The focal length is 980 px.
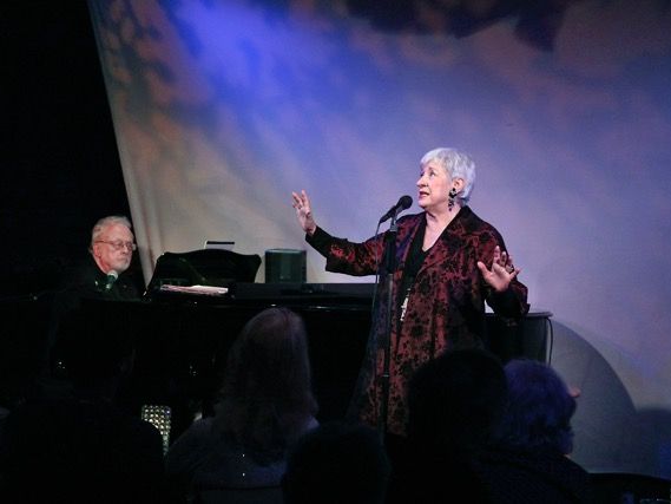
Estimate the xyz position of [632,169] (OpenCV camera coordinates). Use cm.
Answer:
(164, -45, 542)

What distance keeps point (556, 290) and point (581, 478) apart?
11.2 feet

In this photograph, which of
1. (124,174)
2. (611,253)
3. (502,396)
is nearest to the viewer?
(502,396)

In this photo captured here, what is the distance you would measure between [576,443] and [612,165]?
1642mm

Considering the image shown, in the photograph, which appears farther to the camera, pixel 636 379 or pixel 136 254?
pixel 136 254

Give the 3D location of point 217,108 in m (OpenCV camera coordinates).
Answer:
(-0.79, -0.96, 6.56)

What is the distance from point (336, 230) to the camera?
20.7 ft

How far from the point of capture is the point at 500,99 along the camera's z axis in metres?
5.69

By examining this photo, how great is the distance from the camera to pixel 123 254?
18.0 feet

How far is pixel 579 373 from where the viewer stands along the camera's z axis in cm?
575

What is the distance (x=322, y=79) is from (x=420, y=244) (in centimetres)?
210

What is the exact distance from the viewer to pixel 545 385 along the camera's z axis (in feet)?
8.36

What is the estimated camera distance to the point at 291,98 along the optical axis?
6.31m

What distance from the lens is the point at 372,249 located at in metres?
4.64

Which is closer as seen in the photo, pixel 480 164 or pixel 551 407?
pixel 551 407

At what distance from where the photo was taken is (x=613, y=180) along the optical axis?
18.0 feet

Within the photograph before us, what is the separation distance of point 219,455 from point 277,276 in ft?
10.6

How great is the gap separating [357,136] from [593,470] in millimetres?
2456

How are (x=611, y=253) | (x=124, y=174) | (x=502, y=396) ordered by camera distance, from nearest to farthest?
(x=502, y=396) → (x=611, y=253) → (x=124, y=174)

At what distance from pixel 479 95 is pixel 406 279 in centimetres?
178

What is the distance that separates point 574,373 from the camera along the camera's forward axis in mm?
5768

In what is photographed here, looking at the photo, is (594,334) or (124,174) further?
(124,174)

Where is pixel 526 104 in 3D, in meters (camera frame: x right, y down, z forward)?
(1.09, -0.84, 5.63)
